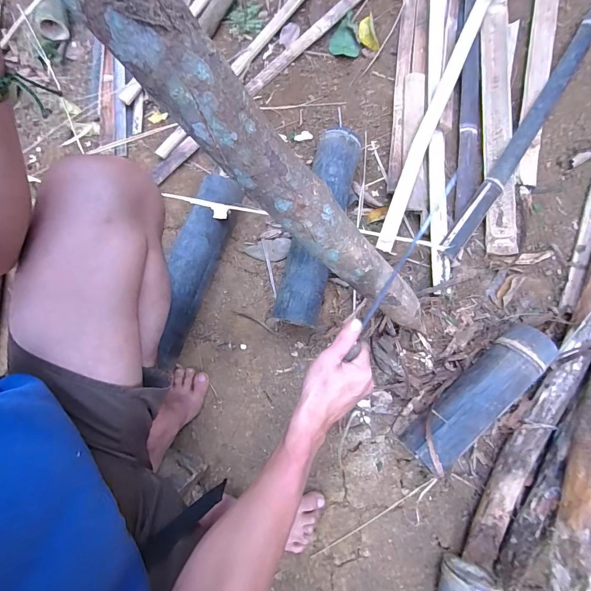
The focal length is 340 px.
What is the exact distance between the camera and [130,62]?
9.93 inches

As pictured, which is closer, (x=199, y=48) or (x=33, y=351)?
(x=199, y=48)

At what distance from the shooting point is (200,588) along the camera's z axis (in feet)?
0.997

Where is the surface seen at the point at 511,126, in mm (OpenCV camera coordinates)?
(492, -381, 794)

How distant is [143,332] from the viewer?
438mm

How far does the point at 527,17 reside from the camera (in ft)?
2.786

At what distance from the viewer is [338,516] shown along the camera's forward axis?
62.9 cm

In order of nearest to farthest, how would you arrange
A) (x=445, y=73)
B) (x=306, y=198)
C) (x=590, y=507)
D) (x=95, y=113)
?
(x=306, y=198)
(x=590, y=507)
(x=445, y=73)
(x=95, y=113)

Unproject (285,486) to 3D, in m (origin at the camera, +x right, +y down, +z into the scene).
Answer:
(-0.010, 0.203, 0.356)

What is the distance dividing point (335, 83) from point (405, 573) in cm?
106.2

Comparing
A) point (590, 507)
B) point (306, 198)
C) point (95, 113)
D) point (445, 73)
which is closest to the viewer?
point (306, 198)

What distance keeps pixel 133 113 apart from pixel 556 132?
3.300 ft

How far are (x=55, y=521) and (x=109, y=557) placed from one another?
0.195ft

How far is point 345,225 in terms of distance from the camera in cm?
42.0

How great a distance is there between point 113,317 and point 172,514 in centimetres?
28.8

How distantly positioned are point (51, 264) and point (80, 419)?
0.617 ft

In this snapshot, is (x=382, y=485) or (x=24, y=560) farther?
(x=382, y=485)

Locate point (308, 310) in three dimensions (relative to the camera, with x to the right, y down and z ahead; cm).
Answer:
(2.6, 3.1, 65.5)

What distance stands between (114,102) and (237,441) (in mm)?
860

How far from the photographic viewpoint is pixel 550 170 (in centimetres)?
77.5

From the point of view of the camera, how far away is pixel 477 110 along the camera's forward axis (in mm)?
810

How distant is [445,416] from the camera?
1.923 feet

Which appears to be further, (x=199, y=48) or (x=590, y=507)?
(x=590, y=507)
